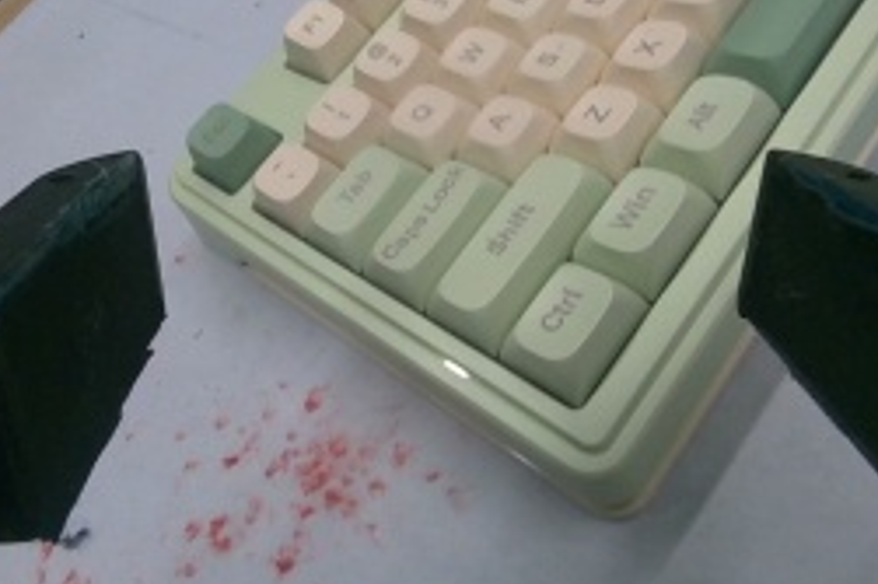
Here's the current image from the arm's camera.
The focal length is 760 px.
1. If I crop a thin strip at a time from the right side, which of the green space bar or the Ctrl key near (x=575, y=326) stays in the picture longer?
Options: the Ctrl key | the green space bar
the Ctrl key
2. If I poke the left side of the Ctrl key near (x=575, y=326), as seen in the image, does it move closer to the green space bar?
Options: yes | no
yes
